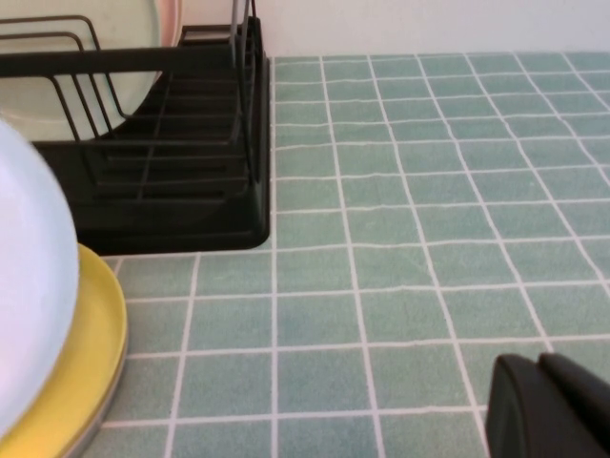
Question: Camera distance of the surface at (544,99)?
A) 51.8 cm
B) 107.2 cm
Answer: A

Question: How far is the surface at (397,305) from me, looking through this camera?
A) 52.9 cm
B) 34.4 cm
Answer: B

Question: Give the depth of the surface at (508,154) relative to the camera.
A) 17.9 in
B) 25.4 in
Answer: A

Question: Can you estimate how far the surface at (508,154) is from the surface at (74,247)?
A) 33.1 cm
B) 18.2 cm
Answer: A

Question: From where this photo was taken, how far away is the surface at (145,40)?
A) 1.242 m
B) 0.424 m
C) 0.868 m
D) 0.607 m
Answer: B

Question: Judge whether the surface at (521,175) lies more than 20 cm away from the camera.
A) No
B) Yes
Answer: B

